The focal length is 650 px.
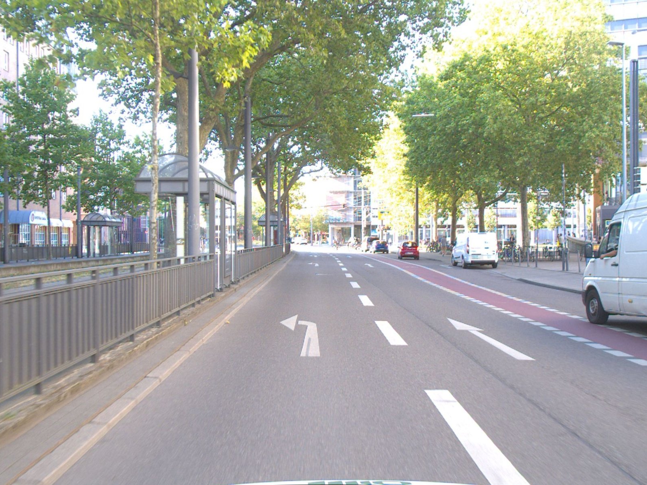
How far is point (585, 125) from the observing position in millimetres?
38813

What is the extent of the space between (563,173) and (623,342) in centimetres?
3930

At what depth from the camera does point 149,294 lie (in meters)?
8.97

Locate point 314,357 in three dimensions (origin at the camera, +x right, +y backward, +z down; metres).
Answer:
(-0.12, -8.83, 1.48)

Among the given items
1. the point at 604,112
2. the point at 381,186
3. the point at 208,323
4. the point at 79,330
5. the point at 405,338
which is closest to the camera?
the point at 79,330

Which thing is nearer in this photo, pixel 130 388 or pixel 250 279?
pixel 130 388

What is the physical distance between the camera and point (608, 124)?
40.9 meters

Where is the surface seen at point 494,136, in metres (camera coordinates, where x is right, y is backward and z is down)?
(11.31, -43.09, -6.68)

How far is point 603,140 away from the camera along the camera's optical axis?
40166mm

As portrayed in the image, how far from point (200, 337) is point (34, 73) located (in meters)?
5.71

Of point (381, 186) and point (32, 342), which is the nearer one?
point (32, 342)

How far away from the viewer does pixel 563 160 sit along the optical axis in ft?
153

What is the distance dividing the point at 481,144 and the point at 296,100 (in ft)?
64.8

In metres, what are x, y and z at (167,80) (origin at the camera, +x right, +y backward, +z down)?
(-3.00, -12.55, -2.97)

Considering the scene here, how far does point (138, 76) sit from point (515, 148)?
1252 inches

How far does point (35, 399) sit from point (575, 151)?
130 ft

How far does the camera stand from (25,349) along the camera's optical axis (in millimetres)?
5075

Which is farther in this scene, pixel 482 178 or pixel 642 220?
pixel 482 178

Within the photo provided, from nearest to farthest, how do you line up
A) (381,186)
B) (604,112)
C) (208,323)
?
1. (208,323)
2. (604,112)
3. (381,186)

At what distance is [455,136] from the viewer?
50413mm

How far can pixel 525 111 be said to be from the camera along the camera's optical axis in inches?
1794

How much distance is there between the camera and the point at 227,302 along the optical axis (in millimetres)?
15245

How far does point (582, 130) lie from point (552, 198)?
1040 cm
